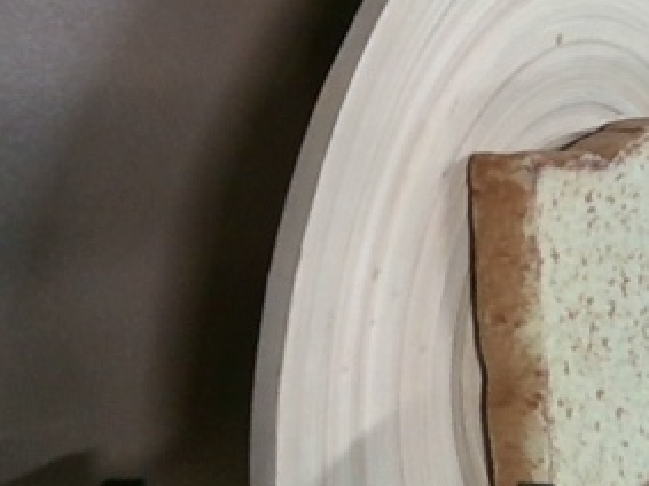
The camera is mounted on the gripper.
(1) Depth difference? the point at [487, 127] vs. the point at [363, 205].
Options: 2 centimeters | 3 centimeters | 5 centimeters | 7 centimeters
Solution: 5 centimeters
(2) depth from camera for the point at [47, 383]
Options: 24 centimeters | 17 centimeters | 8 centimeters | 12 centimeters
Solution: 17 centimeters
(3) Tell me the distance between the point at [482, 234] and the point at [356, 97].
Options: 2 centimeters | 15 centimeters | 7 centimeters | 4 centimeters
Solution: 7 centimeters
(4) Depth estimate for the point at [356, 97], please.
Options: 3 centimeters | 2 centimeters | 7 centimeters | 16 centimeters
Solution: 16 centimeters
